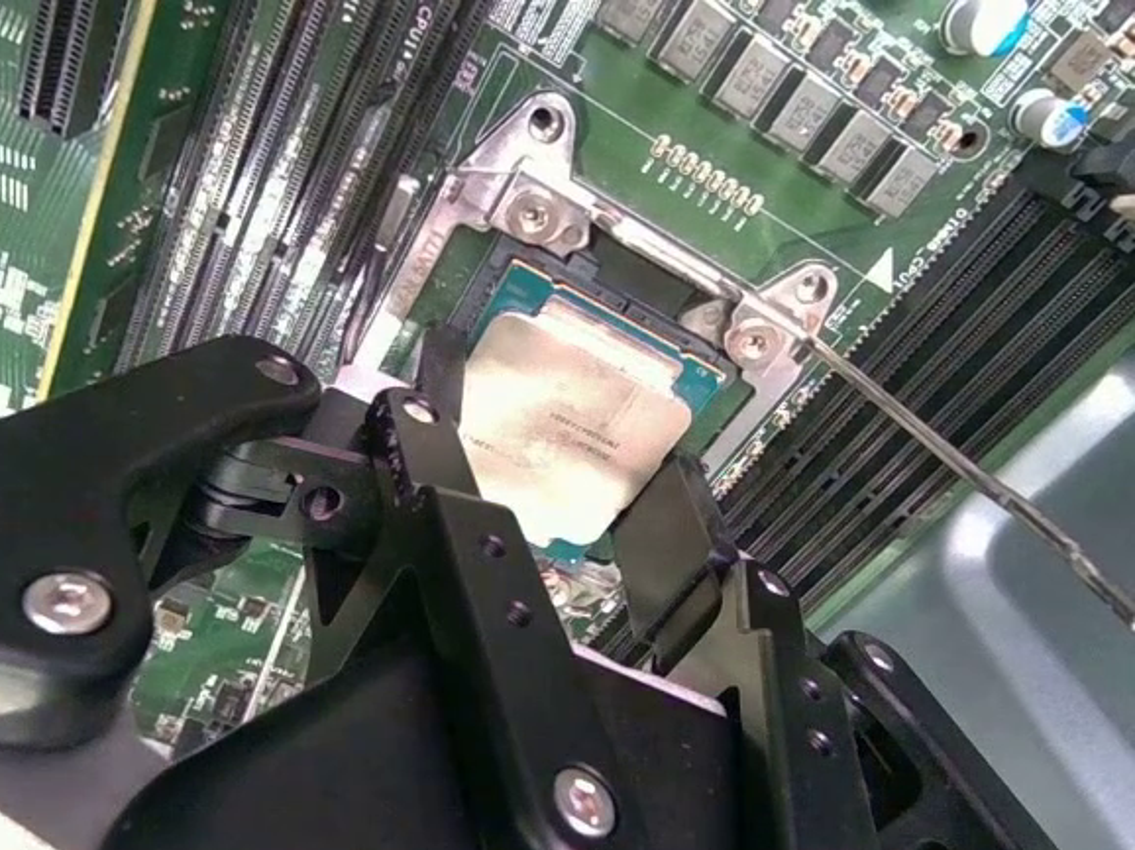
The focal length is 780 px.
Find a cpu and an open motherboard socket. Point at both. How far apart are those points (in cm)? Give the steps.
Cpu: pixel (570, 409), depth ≈ 14.4 cm
Open motherboard socket: pixel (527, 195), depth ≈ 12.7 cm
Difference in the image plane ≈ 3.5 cm
Depth difference = 14.4 − 12.7 = 1.7 cm
Total distance = √(difference in the image plane² + depth difference²) = √(3.5² + 1.7²) = 3.9 cm
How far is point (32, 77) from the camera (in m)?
0.113
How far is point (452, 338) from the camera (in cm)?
13.9
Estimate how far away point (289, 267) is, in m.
0.138
